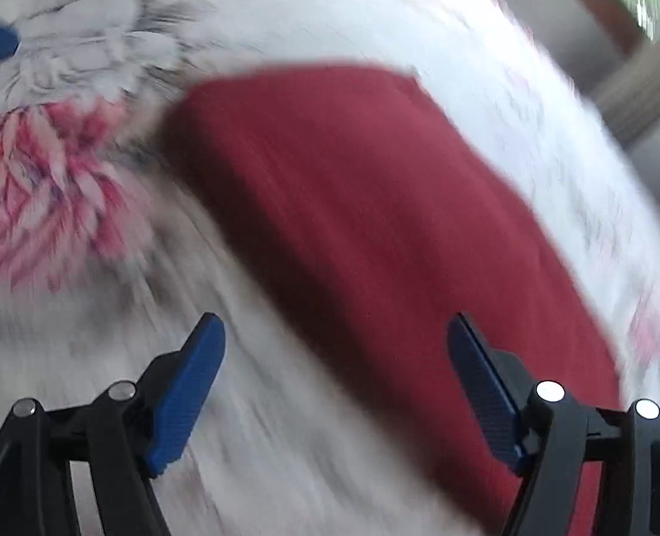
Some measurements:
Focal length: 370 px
- I need to know which of the spot at pixel (578,151) and the spot at pixel (495,494) is farther from the camera.
- The spot at pixel (578,151)
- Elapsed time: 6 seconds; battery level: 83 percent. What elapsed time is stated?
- The stated elapsed time is 6 seconds.
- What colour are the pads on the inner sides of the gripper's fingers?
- Blue.
- What depth does the camera see the spot at pixel (247,113) at (cm)?
- 19.0 cm
- Depth of the red cloth at (395,241) from the viewer (cm)?
- 21.6 cm
- How far would I have to move to get from the red cloth at (395,241) to the spot at pixel (230,122) in a straight line (cm)?
- 11.7 cm
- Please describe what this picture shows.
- The picture shows a slightly blurred view of a dark red, fabric-like item lying on a pale floral-patterned fabric, with the two fingers of a gripper in the foreground.
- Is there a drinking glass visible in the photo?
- No.
